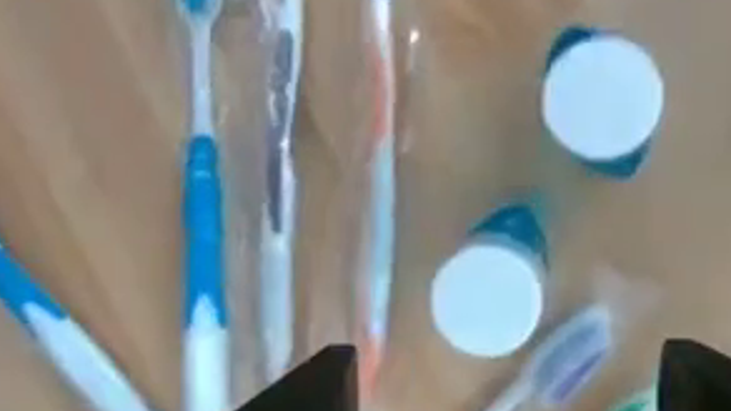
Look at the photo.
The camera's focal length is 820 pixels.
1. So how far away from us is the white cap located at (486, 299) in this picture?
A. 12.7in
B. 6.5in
B.
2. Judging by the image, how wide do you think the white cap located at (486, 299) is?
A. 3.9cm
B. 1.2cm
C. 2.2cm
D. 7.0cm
C.
